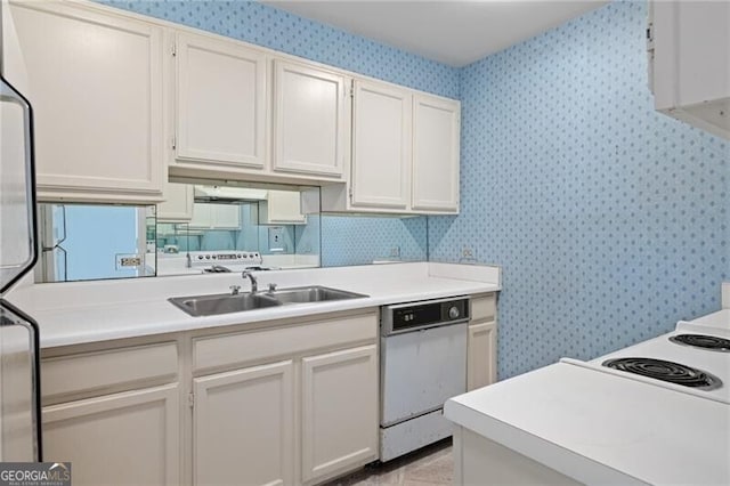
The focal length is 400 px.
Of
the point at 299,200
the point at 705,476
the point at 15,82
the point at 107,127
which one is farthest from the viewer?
the point at 299,200

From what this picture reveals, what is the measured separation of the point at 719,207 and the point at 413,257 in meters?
1.84

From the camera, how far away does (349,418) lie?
196cm

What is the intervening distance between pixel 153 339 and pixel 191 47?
130cm

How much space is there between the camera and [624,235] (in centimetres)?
206

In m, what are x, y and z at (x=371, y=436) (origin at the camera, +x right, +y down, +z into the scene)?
(0.03, 0.99, 2.04)

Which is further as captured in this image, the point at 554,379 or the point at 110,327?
the point at 110,327

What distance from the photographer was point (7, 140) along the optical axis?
0.89 meters

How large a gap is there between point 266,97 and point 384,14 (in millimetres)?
892

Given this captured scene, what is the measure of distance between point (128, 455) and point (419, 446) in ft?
4.70

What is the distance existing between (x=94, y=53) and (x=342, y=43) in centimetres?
141

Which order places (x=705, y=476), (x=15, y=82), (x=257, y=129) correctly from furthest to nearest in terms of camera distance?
(x=257, y=129)
(x=15, y=82)
(x=705, y=476)

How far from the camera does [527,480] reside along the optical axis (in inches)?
28.4

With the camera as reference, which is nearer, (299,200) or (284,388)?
(284,388)

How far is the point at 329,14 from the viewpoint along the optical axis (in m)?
2.32

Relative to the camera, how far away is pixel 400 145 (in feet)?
8.54

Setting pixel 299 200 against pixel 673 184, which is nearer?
pixel 673 184

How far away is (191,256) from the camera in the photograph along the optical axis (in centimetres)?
216

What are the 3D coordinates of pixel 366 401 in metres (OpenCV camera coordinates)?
(0.01, 0.80, 2.02)

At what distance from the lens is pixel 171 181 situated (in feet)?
6.88

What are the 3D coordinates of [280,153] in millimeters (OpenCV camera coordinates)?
(-444, -468, 2086)

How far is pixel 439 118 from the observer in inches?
110

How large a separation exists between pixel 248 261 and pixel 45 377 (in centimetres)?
116
